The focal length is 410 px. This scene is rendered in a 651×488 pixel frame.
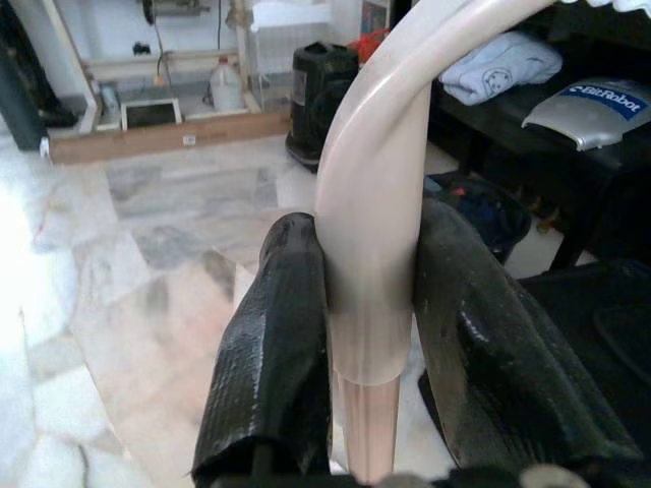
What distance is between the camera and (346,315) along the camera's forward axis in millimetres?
94

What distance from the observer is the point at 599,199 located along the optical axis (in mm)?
770

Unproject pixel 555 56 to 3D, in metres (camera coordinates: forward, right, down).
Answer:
(0.913, 0.513, -0.403)

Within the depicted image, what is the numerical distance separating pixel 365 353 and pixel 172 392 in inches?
33.29

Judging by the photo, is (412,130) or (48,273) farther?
(48,273)

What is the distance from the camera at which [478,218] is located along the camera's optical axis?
87.4cm

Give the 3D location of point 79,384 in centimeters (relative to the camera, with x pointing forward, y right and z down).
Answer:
(84.4, -50.5, 30.3)

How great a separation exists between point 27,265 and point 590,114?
4.537 ft

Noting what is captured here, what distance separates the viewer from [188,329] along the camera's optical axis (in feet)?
3.109

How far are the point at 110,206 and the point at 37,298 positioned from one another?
1.327 ft

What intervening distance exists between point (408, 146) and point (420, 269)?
2.5 centimetres

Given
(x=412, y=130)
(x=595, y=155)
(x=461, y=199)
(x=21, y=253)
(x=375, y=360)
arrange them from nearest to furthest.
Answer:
(x=412, y=130) → (x=375, y=360) → (x=595, y=155) → (x=461, y=199) → (x=21, y=253)

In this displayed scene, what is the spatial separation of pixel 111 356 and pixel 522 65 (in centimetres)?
110.7

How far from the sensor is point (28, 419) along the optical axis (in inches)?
31.06

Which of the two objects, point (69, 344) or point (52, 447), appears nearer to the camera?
point (52, 447)

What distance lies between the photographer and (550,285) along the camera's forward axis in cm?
79.3

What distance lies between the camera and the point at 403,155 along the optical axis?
2.72 inches

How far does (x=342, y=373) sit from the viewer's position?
0.113 metres

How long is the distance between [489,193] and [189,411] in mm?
784

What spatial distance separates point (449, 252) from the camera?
72 mm

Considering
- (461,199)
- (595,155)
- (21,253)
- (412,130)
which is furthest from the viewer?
(21,253)

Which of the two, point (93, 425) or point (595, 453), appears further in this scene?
point (93, 425)

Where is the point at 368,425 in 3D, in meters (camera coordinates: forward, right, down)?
(0.126, 0.013, 0.058)
